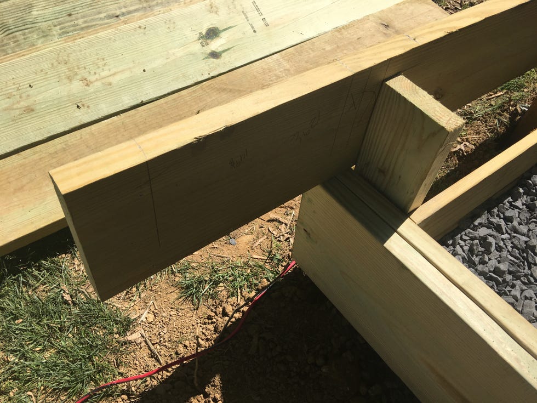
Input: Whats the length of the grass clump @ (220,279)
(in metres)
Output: 0.21
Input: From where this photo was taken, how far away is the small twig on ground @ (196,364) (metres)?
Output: 1.40
